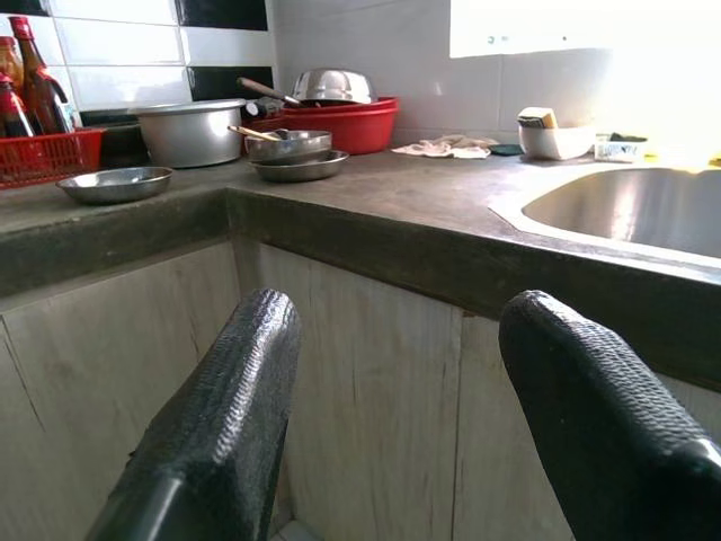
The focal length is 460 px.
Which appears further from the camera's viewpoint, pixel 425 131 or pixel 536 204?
pixel 425 131

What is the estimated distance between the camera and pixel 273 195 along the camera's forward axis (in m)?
0.670

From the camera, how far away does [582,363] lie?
2.81 inches

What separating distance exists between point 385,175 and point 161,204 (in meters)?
0.358

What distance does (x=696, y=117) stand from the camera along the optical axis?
0.762m

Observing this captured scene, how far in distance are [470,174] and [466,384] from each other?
1.178 feet

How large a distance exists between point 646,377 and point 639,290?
34.2cm

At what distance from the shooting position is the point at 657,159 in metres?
0.779

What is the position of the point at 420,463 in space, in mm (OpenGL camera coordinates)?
(87, -287, -657)

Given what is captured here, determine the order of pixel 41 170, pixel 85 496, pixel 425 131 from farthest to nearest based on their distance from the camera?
1. pixel 425 131
2. pixel 41 170
3. pixel 85 496

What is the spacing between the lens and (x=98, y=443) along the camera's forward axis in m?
0.695

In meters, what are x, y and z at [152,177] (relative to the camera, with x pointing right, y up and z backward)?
(-0.348, 0.146, -0.765)

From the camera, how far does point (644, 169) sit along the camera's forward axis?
0.752 metres

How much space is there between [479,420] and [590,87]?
0.670 metres

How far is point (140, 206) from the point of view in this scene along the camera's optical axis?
2.160 feet

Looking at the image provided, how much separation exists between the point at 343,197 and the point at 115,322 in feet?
1.252

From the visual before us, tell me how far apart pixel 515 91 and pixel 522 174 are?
1.045 ft

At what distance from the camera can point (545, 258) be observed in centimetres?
40.4

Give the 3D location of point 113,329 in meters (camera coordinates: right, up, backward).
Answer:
(-0.363, -0.096, -0.669)

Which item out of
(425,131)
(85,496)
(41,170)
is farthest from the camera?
(425,131)

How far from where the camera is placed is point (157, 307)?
71.0cm

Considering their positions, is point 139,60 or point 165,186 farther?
point 139,60

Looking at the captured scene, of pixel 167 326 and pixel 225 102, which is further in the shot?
pixel 225 102
